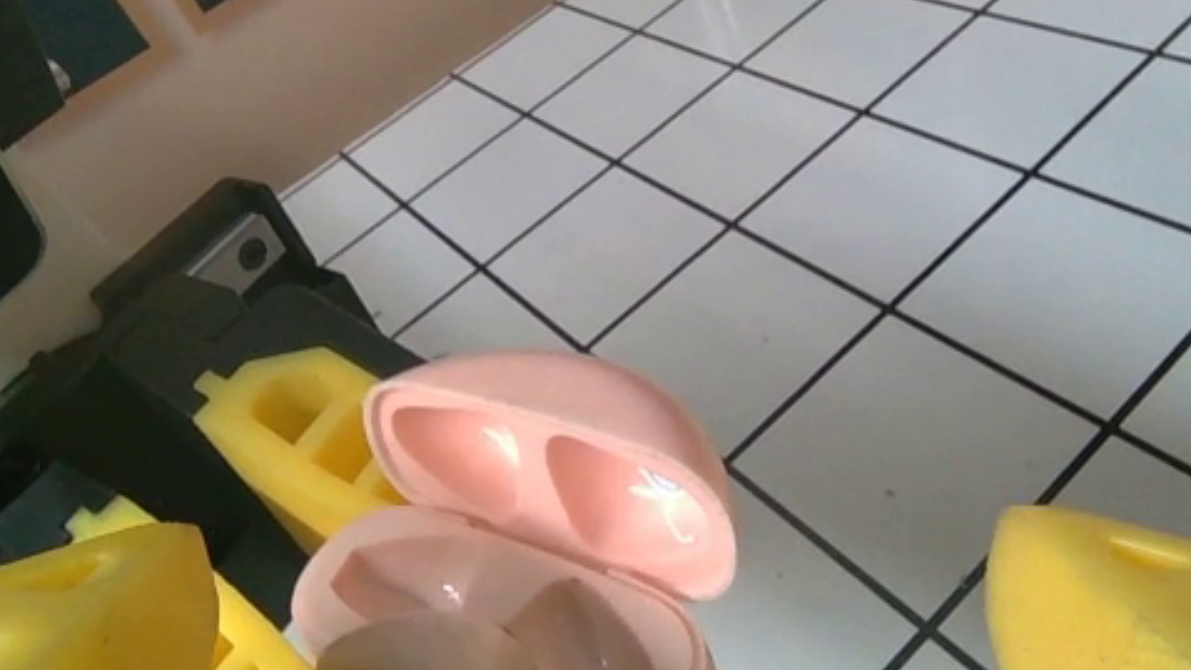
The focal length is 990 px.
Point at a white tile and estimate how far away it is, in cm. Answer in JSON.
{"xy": [1075, 290], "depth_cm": 39.6}
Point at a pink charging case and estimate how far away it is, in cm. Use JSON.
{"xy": [564, 521], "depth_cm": 10.4}
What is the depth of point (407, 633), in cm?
8.6
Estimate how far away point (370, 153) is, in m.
0.686
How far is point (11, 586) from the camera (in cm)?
7.7
